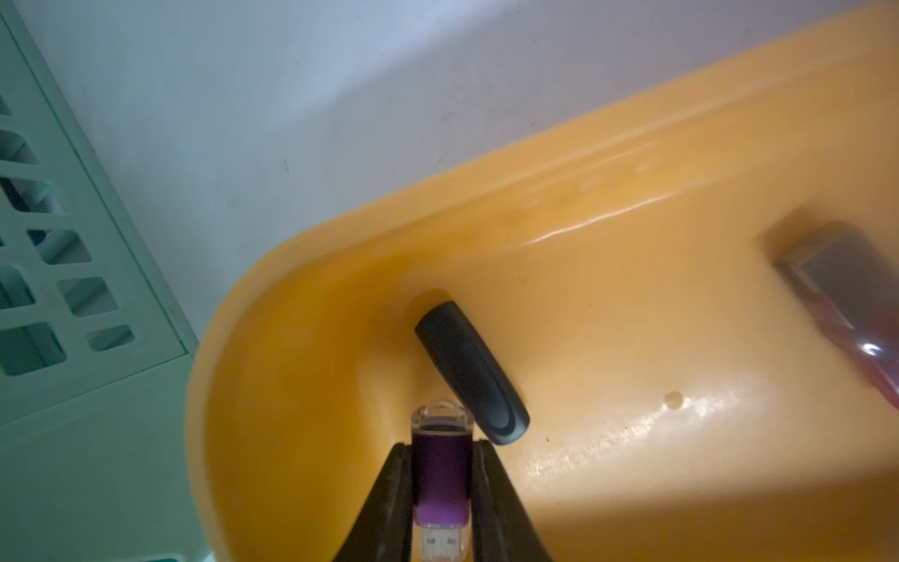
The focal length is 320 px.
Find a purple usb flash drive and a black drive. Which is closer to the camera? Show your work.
Purple usb flash drive: at (442, 468), depth ≈ 8.0 cm
Black drive: at (469, 373), depth ≈ 11.5 cm
Compare the depths: 8.0 < 11.5
Closer to the camera: purple usb flash drive
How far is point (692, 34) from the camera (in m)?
0.092
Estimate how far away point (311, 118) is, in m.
0.121
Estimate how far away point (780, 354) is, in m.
0.099
